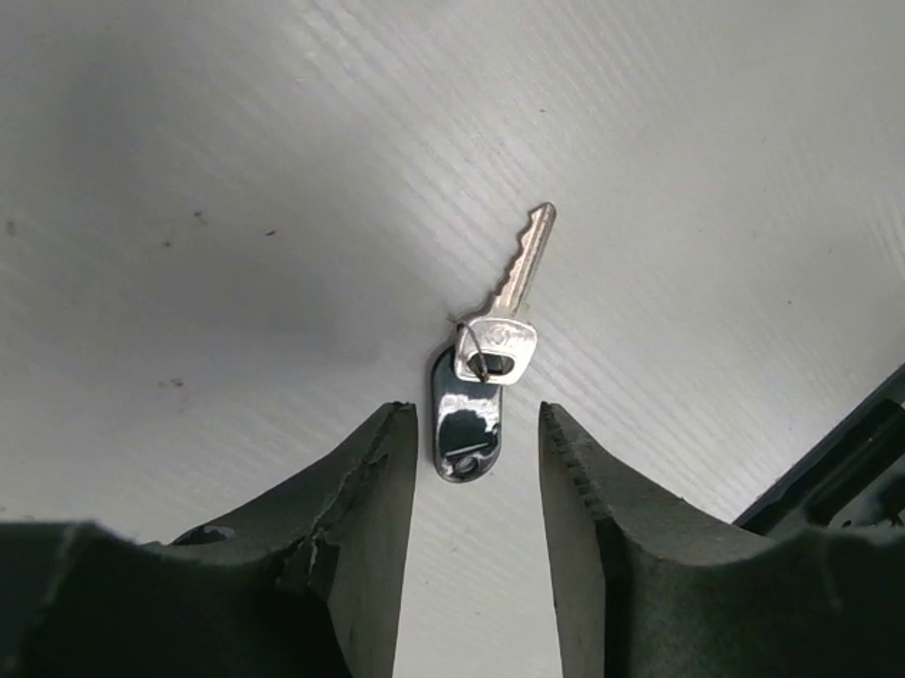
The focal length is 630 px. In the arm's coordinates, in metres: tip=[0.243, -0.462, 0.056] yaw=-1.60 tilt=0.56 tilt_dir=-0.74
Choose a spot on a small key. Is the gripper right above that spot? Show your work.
Small key: pixel (497, 339)
Spot straight below the gripper: (440, 365)
Gap right in the picture ≈ 0.016 m
Gap up in the picture ≈ 0.005 m
Picture right, in the arm's axes = (cos(yaw), sin(yaw)) = (cos(-1.60), sin(-1.60)) = (-0.029, -1.000)
Picture up, in the arm's axes = (-sin(yaw), cos(yaw)) = (1.000, -0.029)
Move = gap right × picture right + gap up × picture up = 0.016 × (-0.029, -1.000) + 0.005 × (1.000, -0.029) = (0.005, -0.016) m
New position = tip + move = (0.243, -0.462) + (0.005, -0.016) = (0.248, -0.478) m
Length of the move = √(0.005² + (-0.016)²) = 0.017 m
Lined up (within 0.02 m)? 0.017 < 0.02, so yes
